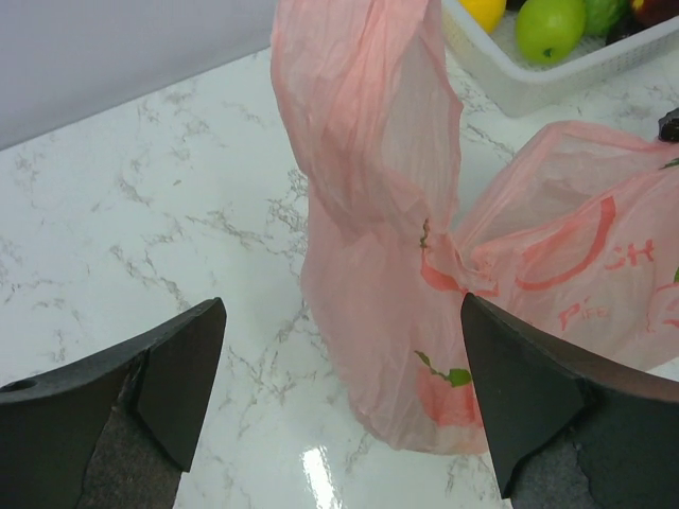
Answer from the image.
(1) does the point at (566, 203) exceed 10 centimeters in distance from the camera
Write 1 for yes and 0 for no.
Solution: 1
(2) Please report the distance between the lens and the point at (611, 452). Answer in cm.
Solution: 6.6
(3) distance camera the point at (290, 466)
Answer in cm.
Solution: 39.3
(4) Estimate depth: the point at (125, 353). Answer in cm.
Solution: 9.4
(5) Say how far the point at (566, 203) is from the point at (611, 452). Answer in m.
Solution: 0.189
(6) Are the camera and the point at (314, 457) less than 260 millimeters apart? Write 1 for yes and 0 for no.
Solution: 0
